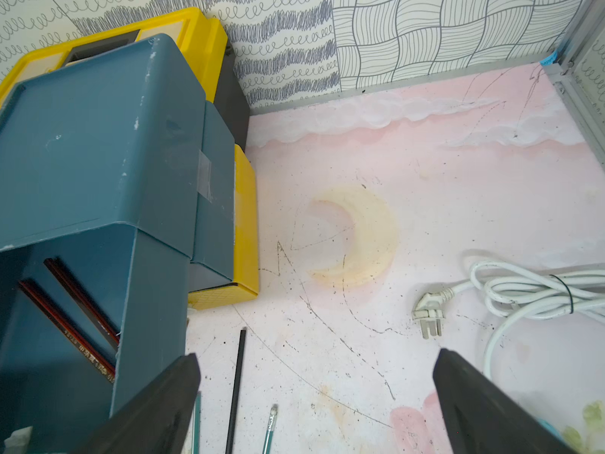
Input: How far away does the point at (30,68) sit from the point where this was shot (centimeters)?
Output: roughly 41.8 cm
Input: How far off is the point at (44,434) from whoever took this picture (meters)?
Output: roughly 0.199 m
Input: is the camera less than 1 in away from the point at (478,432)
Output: no
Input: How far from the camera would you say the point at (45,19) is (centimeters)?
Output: roughly 42.2 cm
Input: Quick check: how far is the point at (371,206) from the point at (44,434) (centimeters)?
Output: roughly 38.6 cm
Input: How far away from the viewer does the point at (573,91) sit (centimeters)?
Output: roughly 39.0 cm
